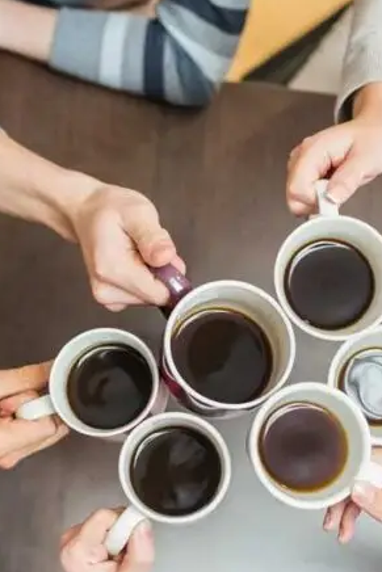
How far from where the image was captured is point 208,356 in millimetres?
845

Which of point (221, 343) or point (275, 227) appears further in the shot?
point (275, 227)

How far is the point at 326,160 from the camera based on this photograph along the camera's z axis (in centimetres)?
95

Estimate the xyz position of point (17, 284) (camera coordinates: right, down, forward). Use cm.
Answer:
(-17, 0, 101)

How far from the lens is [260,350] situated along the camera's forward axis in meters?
0.85

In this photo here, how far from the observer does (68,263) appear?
3.35 ft

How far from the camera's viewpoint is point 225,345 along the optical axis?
2.79 feet

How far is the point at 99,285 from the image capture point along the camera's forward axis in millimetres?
895

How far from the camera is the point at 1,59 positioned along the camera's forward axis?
3.53 ft

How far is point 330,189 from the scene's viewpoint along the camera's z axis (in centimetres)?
92

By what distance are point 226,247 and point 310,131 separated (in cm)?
16

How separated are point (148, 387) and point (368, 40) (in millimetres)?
477

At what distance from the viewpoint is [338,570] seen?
3.19 feet

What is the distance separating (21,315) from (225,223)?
22 cm

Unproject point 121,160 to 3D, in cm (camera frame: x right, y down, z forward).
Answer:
(-7, -13, 105)

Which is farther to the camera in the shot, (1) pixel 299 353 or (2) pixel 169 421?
(1) pixel 299 353

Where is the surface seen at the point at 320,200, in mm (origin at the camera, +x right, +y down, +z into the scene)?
(111, -73, 884)

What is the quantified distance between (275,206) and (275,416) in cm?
30

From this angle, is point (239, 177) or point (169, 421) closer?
point (169, 421)

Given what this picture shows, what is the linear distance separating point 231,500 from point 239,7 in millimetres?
543

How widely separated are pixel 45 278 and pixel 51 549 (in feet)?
0.85
